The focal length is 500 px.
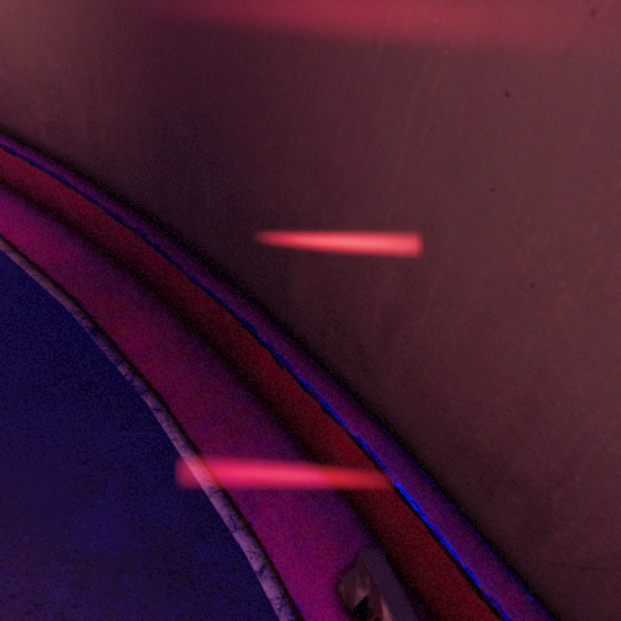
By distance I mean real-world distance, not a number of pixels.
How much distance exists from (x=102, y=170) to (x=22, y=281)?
3465mm

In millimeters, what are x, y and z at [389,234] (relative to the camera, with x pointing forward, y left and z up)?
(6947, -1090, 1019)

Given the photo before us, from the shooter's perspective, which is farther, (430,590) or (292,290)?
(292,290)

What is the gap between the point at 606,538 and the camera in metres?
5.05

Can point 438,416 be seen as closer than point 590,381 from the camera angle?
No

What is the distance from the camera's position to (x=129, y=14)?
34.3 feet

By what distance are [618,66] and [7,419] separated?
31.8ft

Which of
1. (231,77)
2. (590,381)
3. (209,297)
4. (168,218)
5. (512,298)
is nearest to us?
(590,381)

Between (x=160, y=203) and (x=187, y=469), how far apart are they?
6457 mm

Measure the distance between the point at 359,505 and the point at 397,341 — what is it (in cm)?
281

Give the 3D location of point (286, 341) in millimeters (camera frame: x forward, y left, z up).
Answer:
(9394, 450, -601)

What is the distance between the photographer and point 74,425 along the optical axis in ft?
28.5

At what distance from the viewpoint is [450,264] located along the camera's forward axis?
20.5 feet

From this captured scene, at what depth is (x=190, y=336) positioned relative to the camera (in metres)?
11.1

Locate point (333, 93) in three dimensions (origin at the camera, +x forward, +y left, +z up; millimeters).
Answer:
(7229, -323, 3010)

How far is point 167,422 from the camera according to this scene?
9.09 meters

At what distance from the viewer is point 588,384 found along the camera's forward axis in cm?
497

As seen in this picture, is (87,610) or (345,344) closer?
(87,610)

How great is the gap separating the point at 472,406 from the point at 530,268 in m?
1.96

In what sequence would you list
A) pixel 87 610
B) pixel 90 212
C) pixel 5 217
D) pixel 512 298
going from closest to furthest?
pixel 512 298 < pixel 87 610 < pixel 90 212 < pixel 5 217

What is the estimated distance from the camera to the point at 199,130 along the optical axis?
999 cm

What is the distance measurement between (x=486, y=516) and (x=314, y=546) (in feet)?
8.56

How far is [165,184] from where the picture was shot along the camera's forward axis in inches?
454
